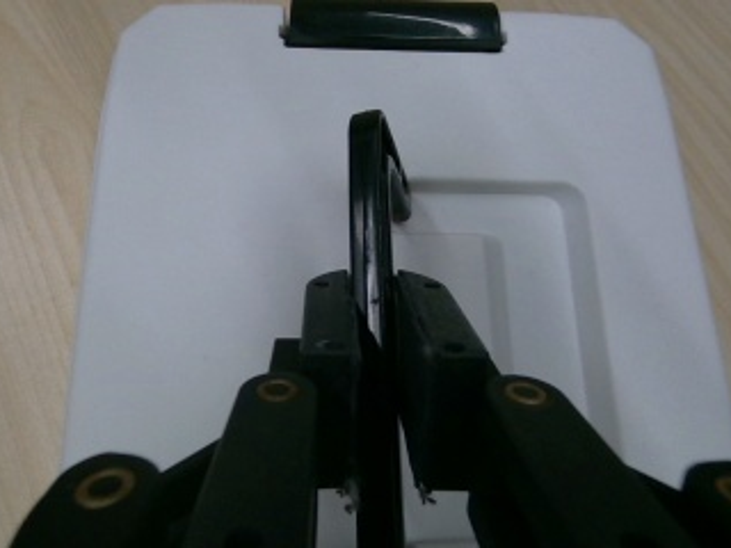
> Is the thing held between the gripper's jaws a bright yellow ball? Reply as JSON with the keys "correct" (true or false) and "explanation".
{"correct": false, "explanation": "The jaws are holding a long, thin black object with a hooked end, not a bright yellow ball."}
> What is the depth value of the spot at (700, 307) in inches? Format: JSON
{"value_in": 5.8}
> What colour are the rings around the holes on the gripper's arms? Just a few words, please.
Brassy gold
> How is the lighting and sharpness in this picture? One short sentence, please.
The light is rather dim and the picture looks slightly soft and grainy.
